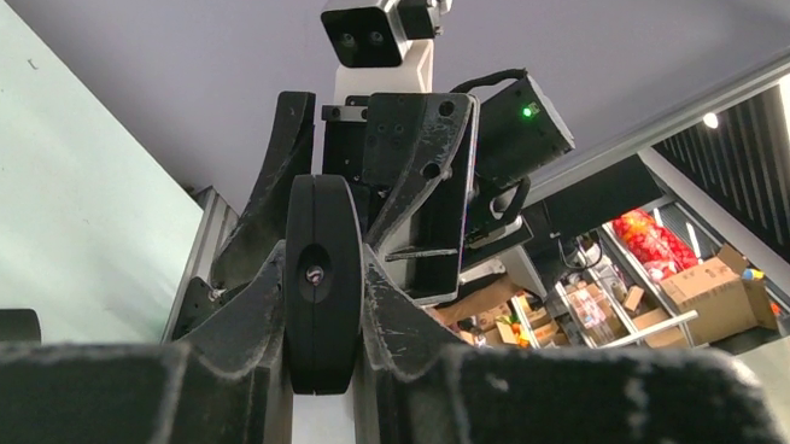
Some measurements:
Question: I'd like the distance from the camera to the remote. In m, please.
Answer: 0.087

Question: Wider than 0.03 m? I mean the remote.
Answer: no

Question: Please estimate the real-world length of the remote, taking its longest visible dimension. In m, please.
Answer: 0.039

